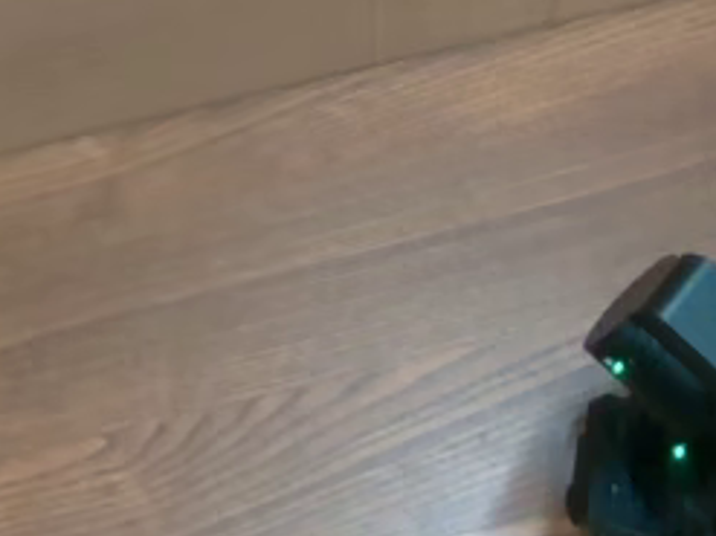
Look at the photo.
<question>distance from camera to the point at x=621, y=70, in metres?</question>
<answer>0.748</answer>
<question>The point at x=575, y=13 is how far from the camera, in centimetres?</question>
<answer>77.0</answer>
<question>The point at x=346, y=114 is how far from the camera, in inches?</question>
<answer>29.2</answer>
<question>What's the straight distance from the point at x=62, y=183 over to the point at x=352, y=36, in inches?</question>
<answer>9.9</answer>
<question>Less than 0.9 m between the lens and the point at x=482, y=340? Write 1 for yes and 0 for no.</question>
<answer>1</answer>
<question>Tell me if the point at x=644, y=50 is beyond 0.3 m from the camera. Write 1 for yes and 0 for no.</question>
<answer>1</answer>
